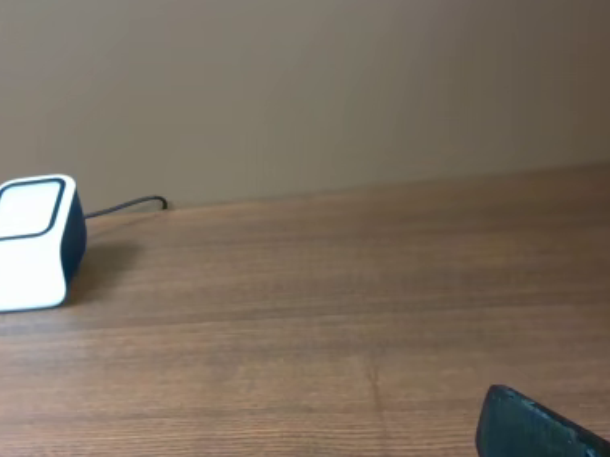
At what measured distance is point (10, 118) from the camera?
55.3cm

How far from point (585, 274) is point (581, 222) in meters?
0.093

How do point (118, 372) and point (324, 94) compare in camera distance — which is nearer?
point (118, 372)

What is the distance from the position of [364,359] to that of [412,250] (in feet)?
0.518

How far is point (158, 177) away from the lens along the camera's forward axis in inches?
23.82

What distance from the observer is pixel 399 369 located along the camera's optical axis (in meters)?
0.364

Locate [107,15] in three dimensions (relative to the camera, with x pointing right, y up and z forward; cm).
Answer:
(-20.6, 22.3, 51.5)

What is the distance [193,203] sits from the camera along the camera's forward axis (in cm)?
62.4

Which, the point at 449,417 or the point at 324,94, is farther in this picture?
the point at 324,94

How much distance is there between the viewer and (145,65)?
54.3 centimetres

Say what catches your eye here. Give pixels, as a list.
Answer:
- black cable (131, 203)

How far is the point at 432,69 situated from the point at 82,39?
14.76 inches

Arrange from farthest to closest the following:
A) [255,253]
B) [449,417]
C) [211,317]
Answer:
[255,253] → [211,317] → [449,417]

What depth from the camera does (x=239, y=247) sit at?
525 millimetres

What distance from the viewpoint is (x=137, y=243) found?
1.791 feet

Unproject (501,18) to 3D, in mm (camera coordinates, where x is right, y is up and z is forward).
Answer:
(198, 215, 562)

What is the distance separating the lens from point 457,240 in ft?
1.683

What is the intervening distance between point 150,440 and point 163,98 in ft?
1.229
